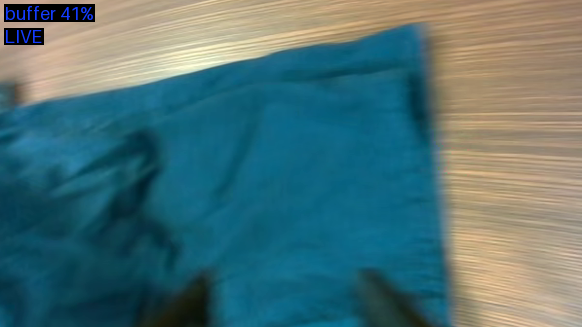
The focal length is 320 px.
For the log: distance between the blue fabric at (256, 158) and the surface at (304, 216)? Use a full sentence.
Between the blue fabric at (256, 158) and the surface at (304, 216), the distance is 0.062 m.
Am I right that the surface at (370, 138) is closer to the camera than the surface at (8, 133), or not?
yes
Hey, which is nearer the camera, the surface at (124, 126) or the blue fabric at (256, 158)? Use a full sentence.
Between the surface at (124, 126) and the blue fabric at (256, 158), the one closer to the camera is the blue fabric at (256, 158).
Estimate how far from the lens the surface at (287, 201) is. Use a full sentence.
Measured from the camera, the surface at (287, 201) is 0.249 m away.
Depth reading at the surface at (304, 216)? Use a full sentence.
Looking through the camera, the surface at (304, 216) is about 0.243 m away.
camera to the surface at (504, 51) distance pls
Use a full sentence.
From the lens, the surface at (504, 51) is about 0.197 m away.
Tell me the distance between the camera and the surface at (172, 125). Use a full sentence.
The depth of the surface at (172, 125) is 0.302 m.
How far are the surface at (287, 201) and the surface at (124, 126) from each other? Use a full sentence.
In the real scene, the surface at (287, 201) and the surface at (124, 126) are separated by 0.199 m, point to point.
